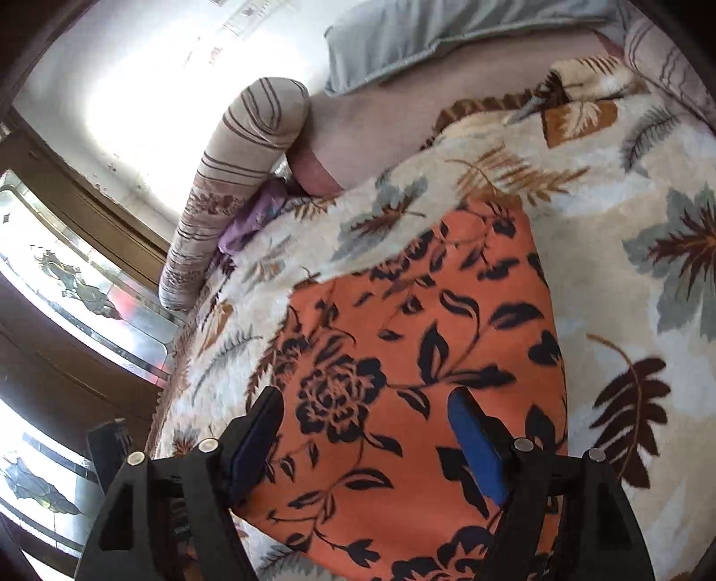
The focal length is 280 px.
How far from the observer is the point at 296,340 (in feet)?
0.831

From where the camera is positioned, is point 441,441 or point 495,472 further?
point 441,441

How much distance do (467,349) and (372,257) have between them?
197 mm

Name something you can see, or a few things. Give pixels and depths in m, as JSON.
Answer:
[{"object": "cloth", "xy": [425, 357], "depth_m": 0.164}]

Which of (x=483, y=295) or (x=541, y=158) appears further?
(x=541, y=158)

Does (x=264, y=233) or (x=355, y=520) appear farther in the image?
(x=264, y=233)

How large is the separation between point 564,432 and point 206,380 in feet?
1.750

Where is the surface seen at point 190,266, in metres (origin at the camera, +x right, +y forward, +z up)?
(-0.442, 0.600, 0.125)

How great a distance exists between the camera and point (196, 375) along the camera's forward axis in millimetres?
501

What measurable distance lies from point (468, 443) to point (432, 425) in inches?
2.05

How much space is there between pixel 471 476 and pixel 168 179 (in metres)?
1.261

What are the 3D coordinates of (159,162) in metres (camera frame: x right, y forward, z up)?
(-0.794, 0.729, 0.597)

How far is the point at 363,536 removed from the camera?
0.116 metres

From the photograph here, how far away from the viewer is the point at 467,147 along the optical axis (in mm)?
314

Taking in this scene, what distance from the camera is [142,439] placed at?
720 millimetres

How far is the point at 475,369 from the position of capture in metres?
0.140

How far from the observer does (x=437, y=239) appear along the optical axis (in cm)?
20.8

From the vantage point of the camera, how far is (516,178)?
0.239 m
